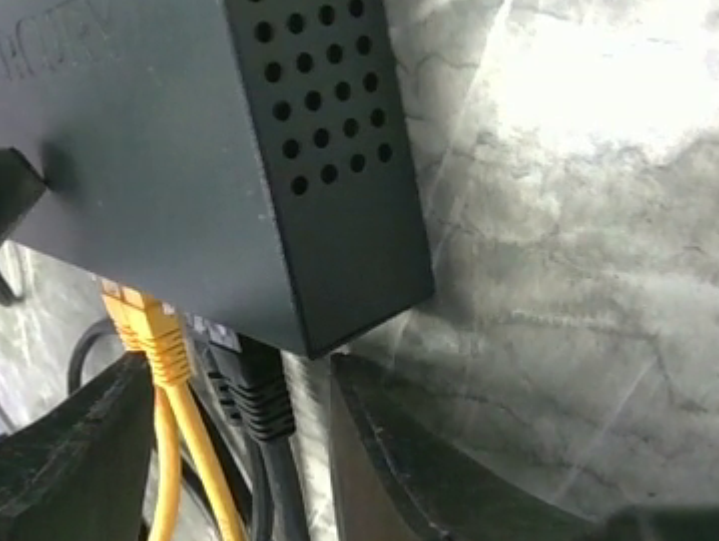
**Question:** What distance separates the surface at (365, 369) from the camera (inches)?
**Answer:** 5.2 in.

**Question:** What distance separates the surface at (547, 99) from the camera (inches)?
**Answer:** 3.7 in.

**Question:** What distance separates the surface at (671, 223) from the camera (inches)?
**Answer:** 3.5 in.

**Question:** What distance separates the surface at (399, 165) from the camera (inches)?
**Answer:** 4.4 in.

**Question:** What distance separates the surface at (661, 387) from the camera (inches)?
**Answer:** 3.8 in.

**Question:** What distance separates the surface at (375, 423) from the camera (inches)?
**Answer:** 4.2 in.

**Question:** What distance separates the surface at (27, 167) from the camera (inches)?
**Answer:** 6.7 in.

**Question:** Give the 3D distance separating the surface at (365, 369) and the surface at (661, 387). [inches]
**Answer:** 1.9 in.

